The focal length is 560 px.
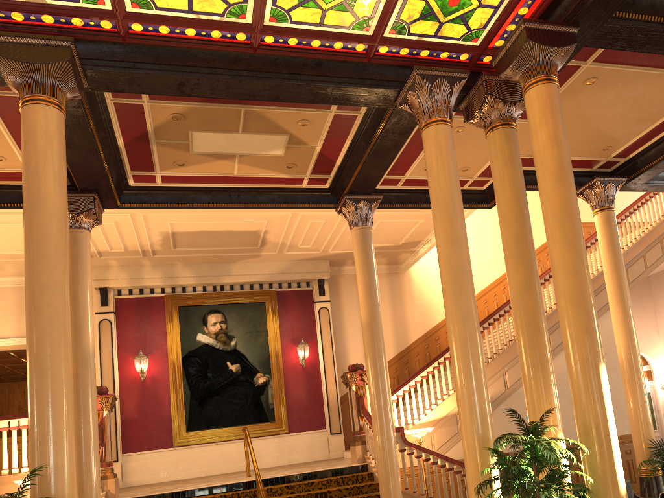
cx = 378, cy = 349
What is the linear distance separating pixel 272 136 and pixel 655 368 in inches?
547

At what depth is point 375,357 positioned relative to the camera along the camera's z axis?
894 cm

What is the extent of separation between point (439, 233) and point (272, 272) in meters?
7.90

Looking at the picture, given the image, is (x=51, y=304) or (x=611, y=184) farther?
(x=611, y=184)

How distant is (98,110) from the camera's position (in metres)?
6.55

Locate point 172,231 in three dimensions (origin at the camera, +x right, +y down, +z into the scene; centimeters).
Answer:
(-395, -227, 1086)

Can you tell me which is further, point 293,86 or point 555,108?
point 293,86

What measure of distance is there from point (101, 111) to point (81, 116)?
0.42m

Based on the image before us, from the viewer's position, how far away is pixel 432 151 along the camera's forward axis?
622 cm

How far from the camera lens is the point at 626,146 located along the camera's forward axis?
9299 millimetres

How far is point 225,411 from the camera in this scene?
42.2ft

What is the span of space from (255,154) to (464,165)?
11.3 ft

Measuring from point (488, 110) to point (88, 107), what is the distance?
14.7 feet

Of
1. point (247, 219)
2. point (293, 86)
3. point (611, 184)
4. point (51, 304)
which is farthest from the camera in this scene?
point (247, 219)

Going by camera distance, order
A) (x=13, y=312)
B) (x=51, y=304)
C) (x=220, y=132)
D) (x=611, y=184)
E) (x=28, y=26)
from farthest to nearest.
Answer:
(x=13, y=312) > (x=611, y=184) > (x=220, y=132) > (x=28, y=26) > (x=51, y=304)

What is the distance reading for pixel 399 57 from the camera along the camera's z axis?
634 centimetres

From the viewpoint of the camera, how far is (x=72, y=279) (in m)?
7.84

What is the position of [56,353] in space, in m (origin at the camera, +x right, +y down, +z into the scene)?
(-2.70, 0.04, 4.76)

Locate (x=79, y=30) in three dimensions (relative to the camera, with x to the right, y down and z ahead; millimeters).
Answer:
(-2863, -3027, 5355)

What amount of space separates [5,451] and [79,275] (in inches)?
116

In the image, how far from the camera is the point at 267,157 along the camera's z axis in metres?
8.26

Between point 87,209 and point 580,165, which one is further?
point 580,165

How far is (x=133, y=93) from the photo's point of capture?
19.5ft
